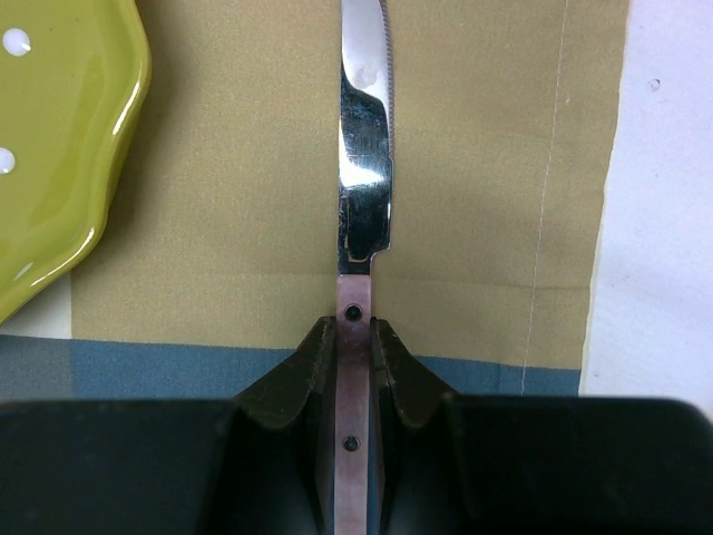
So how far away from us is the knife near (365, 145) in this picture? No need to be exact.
approximately 14 cm
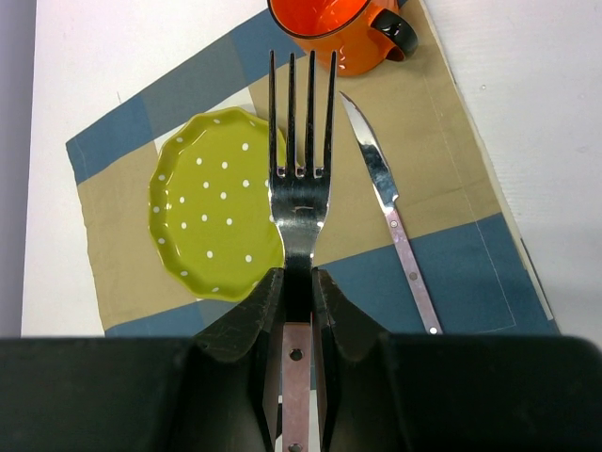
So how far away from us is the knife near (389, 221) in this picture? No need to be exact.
approximately 32 cm
